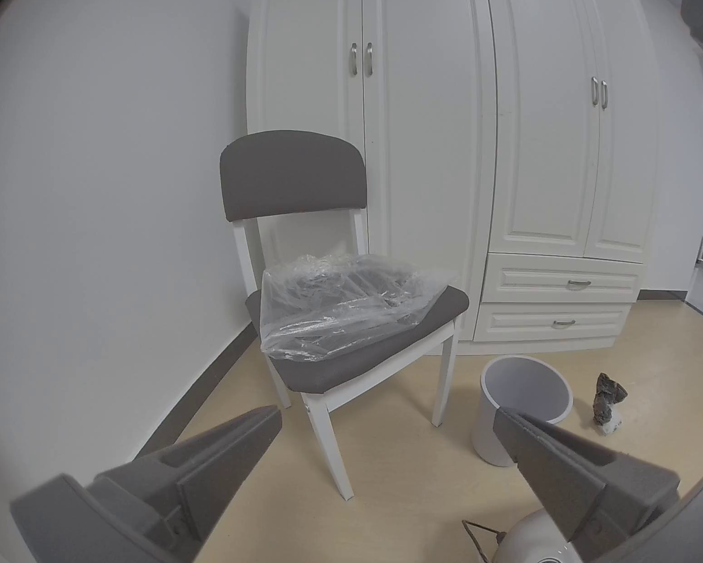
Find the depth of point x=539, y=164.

About 0.554 m.

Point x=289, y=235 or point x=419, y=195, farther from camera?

Point x=289, y=235.

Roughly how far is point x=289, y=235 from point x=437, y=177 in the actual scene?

About 0.523 m.

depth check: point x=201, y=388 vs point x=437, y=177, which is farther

Point x=201, y=388.

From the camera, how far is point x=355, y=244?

About 0.721 m.

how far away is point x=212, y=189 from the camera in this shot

About 0.859 m.

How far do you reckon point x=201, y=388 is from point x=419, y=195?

About 1.007 m.

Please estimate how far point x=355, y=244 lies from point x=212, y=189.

About 0.643 m.

